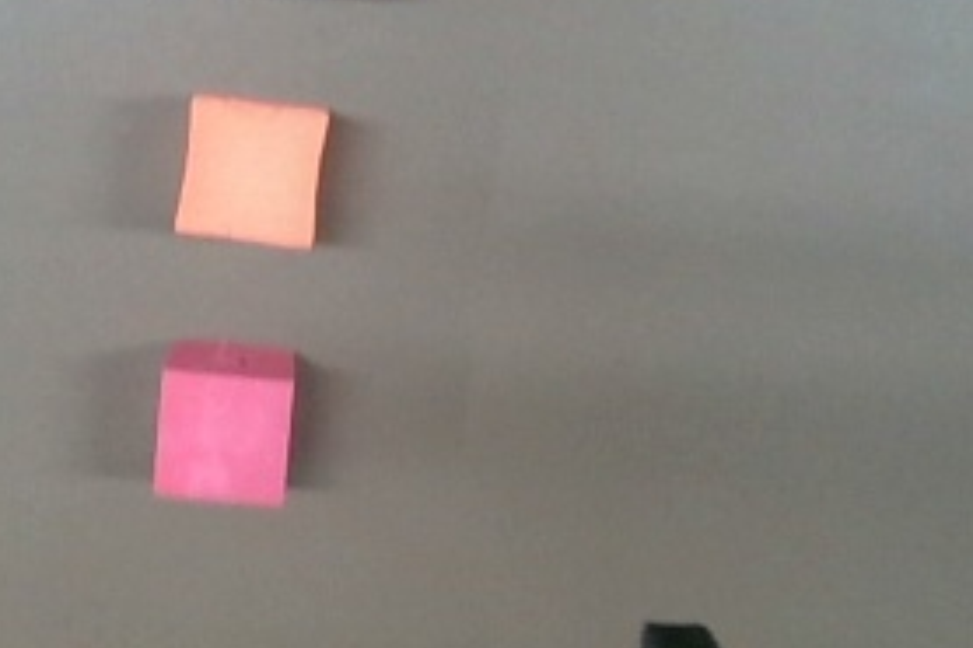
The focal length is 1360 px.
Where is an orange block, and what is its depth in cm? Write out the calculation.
Location: (257, 152)
Edge pixels: (243, 239), (260, 103)
Span in the image = sqrt((260 - 243)^2 + (239 - 103)^2) = 137 px
Real span: about 6.0 cm
Distance = focal length * real span / span in the image = 1360 * 6.0 / 137 = 59.6 cm
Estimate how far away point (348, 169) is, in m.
0.661
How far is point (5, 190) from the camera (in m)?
0.656
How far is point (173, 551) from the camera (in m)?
0.677
